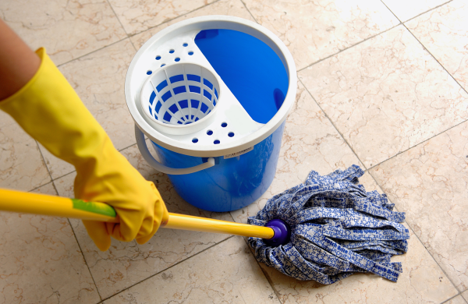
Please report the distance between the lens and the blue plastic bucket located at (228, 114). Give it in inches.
Roughly 35.8 in from the viewpoint.
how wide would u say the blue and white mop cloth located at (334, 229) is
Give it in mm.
Probably around 208 mm.
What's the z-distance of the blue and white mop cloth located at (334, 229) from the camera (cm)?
97.9 cm.
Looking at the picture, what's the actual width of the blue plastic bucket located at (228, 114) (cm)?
Probably around 28.2 cm.
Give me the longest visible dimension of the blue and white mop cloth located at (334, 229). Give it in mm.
My estimate is 298 mm.
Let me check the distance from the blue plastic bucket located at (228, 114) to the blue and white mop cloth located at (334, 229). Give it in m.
Straight line: 0.284 m.
